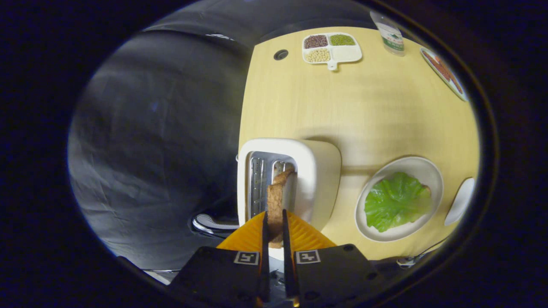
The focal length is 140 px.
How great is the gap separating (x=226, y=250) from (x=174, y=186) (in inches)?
25.83

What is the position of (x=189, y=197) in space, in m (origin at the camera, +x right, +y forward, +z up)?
(-0.443, 0.608, -0.256)

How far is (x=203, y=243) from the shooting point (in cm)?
73.4

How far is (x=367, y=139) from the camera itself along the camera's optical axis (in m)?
0.236

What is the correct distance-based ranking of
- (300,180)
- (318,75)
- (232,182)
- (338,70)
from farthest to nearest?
(232,182) > (318,75) > (338,70) > (300,180)

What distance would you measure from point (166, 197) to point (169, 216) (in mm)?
147

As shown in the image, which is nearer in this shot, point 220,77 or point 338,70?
point 338,70

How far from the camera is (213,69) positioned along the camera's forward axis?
0.473 metres

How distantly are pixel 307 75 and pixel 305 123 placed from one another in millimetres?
154

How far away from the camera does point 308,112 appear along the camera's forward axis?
0.314 m

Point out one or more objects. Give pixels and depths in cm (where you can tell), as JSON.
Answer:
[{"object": "toaster", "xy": [317, 172], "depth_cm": 14.1}, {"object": "plate", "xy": [430, 169]}]

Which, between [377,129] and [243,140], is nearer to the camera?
[377,129]

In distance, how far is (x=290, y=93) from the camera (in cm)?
34.1

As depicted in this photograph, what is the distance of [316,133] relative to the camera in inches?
11.99

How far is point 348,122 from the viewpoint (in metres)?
0.259

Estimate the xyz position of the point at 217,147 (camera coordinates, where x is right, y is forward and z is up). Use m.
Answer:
(-0.280, 0.654, 0.041)

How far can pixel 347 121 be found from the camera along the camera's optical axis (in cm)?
26.1

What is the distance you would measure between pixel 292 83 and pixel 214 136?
45.7 cm
